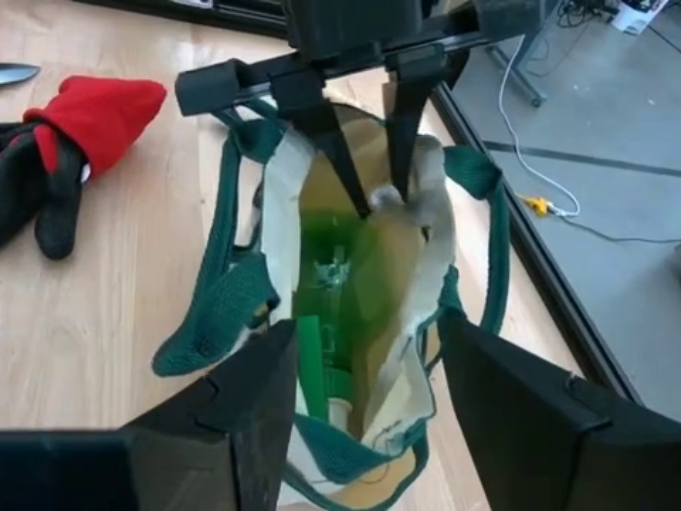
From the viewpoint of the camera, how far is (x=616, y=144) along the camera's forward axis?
107.23 inches

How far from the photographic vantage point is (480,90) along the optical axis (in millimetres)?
2653

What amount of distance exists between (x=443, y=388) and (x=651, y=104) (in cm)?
385.0

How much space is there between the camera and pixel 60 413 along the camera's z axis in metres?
0.25

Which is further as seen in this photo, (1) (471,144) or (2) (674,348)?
(2) (674,348)

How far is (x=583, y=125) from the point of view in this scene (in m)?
2.75

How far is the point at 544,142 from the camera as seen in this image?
2473 mm

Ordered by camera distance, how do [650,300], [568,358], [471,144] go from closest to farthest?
[568,358]
[471,144]
[650,300]

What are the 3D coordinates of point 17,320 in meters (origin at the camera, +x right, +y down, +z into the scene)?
(-0.196, 0.039, 0.270)

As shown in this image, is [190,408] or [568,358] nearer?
[190,408]

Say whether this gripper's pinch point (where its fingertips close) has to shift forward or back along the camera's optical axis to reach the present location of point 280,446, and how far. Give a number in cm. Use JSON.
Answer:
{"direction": "back", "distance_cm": 2.4}

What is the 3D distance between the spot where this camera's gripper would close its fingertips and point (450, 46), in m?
0.18

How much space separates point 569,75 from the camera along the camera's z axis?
125.67 inches

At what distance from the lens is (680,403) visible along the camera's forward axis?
1565mm

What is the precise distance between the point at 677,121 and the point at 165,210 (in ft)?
12.81

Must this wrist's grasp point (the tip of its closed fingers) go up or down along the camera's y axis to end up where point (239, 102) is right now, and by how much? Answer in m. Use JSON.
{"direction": "up", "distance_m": 0.096}

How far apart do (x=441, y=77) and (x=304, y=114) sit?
71 mm

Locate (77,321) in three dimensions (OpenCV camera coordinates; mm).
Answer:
(-165, 41, 281)

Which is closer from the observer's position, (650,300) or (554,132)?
(650,300)

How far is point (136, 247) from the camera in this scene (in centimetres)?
32.8

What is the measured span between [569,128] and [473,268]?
2651 millimetres

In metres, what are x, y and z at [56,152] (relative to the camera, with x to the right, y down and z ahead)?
(-0.190, -0.069, 0.298)

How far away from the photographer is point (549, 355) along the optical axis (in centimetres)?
39.1

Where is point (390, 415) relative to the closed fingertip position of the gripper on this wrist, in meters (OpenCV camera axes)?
(0.011, 0.037, 0.054)

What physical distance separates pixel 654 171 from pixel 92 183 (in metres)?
3.07

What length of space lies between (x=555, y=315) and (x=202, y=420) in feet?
1.35

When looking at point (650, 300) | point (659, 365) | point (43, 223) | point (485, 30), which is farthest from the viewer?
point (650, 300)
